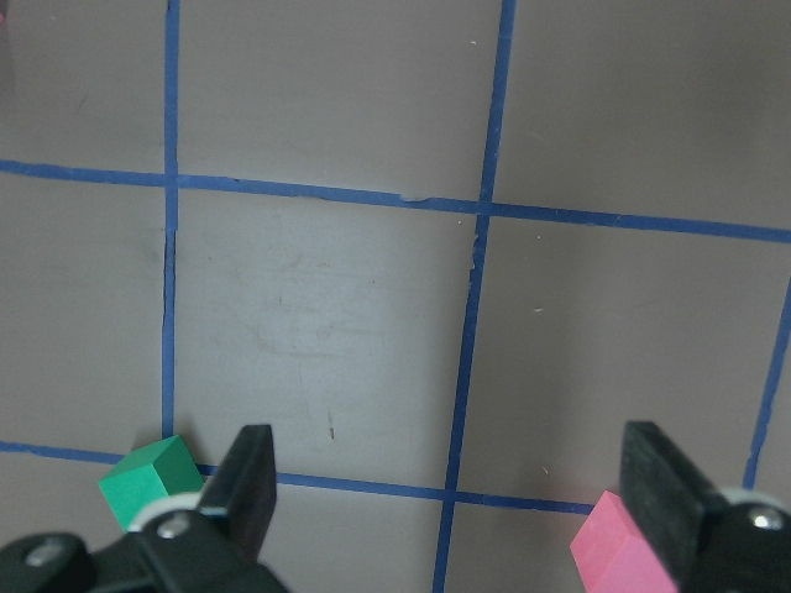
Is it false or true that the pink cube seen at x=616, y=561 lies on the side of the green cube seen at x=157, y=470 opposite the right? Answer: false
If you kept only the pixel columns with index above width / 2, would the green cube seen at x=157, y=470 still be visible? Answer: no
Suppose the picture were reflected as in a mirror. Where would the pink cube seen at x=616, y=561 sit relative to the gripper, right or left? Answer: left
